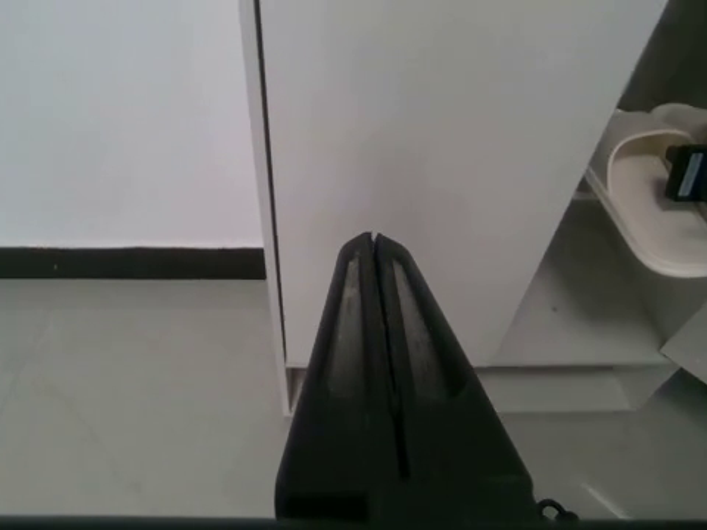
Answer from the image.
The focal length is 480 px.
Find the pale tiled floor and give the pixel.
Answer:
(58, 398)
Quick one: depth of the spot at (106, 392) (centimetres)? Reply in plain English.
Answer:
It's about 52.5 cm away.
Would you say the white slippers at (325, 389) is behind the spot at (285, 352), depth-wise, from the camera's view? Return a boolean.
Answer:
I don't see any white slippers in this image.
